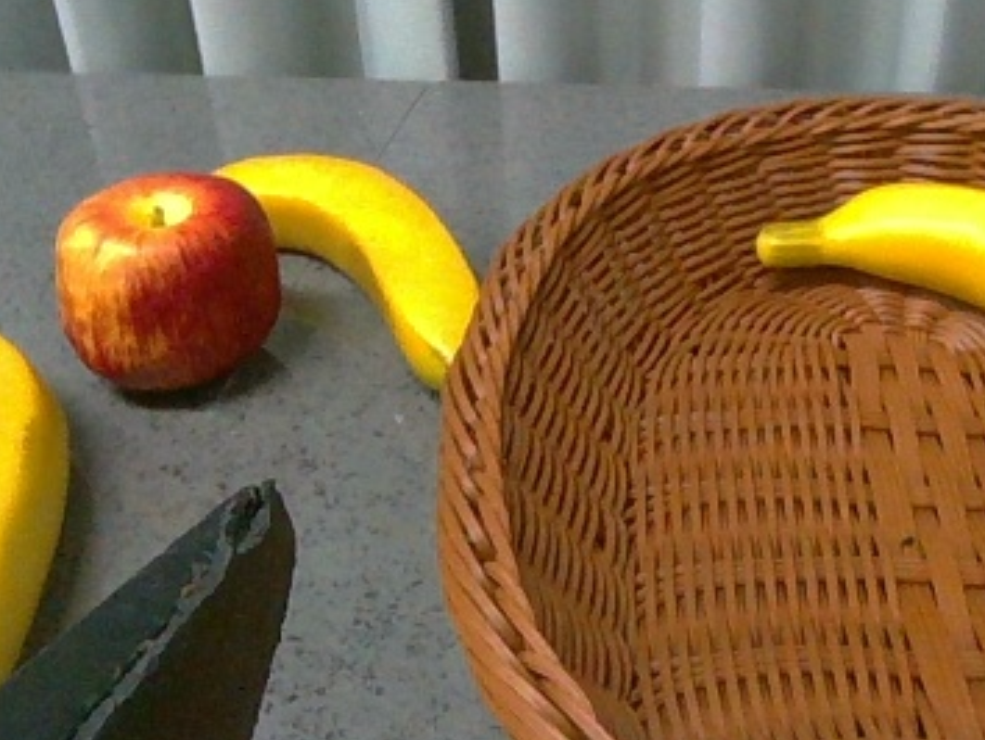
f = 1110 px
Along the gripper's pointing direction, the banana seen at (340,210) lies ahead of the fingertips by 29.8cm.
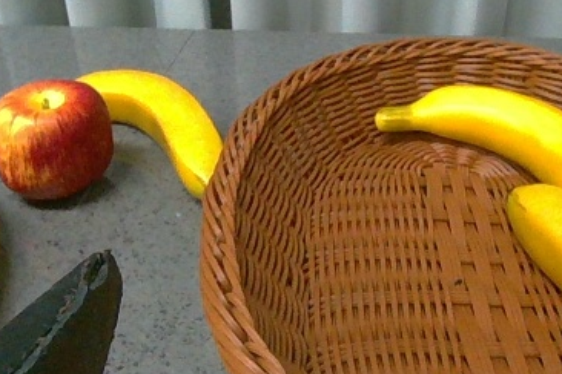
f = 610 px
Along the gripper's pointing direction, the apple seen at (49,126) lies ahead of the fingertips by 22.8cm.
